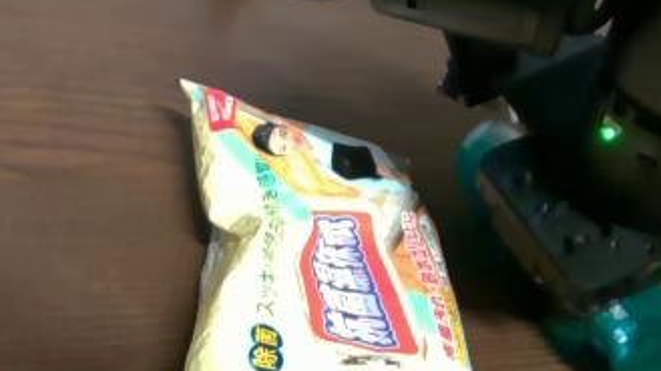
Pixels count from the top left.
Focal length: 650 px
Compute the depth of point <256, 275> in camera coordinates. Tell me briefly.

The range from the camera to point <256, 275> is 22.8 cm.

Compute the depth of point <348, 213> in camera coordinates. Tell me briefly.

The range from the camera to point <348, 213> is 27.7 cm.

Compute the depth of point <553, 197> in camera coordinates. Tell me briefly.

The range from the camera to point <553, 197> is 26.2 cm.

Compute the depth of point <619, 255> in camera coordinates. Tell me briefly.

The range from the camera to point <619, 255> is 25.3 cm.

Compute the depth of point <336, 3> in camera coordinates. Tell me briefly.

The range from the camera to point <336, 3> is 51.1 cm.

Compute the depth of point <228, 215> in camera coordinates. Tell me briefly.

The range from the camera to point <228, 215> is 25.8 cm.

